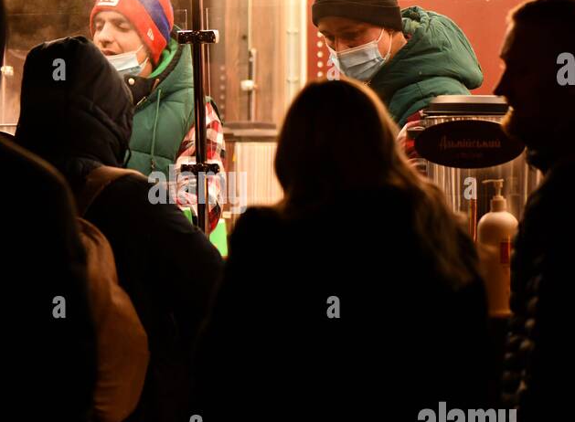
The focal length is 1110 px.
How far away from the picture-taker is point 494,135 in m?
3.53

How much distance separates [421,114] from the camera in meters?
3.66

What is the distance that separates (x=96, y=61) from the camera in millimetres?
2682

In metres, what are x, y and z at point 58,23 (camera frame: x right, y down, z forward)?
(-0.81, -0.67, 3.90)

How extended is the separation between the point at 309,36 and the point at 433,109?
0.79 metres

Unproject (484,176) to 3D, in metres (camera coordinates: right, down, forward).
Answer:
(0.63, -0.11, 3.62)

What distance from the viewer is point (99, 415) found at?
250 cm

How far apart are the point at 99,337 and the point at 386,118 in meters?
0.80

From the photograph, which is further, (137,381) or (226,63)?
(226,63)

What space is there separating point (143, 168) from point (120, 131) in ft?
3.53

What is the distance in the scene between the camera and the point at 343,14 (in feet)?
13.5

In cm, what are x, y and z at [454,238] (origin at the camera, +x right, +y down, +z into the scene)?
(34, 6, 227)

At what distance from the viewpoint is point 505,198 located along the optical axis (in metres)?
3.59

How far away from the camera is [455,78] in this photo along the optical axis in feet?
13.1

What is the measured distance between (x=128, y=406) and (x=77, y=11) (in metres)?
2.02

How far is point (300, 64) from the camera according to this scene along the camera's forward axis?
156 inches

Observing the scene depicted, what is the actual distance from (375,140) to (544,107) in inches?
16.4

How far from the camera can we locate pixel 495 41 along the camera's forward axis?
3.80 meters

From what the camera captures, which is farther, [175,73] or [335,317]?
[175,73]

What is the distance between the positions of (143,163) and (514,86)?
63.6 inches
